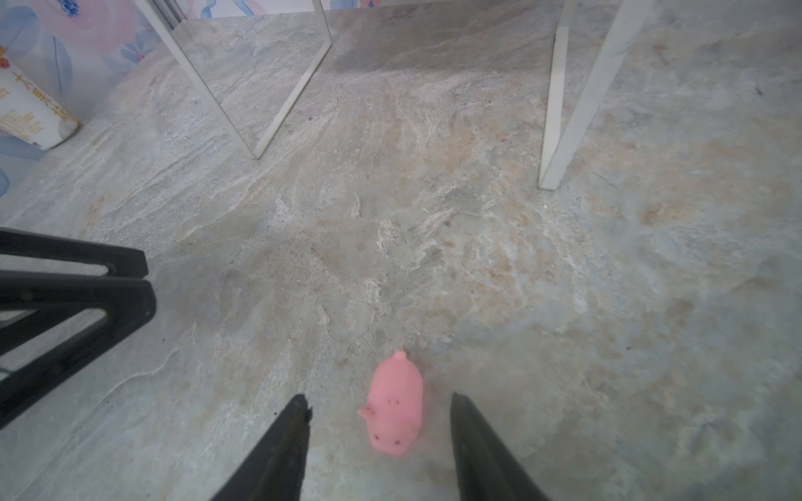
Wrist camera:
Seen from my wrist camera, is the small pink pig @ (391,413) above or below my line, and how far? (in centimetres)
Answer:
down 5.1
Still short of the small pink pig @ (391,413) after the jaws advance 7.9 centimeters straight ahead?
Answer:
No
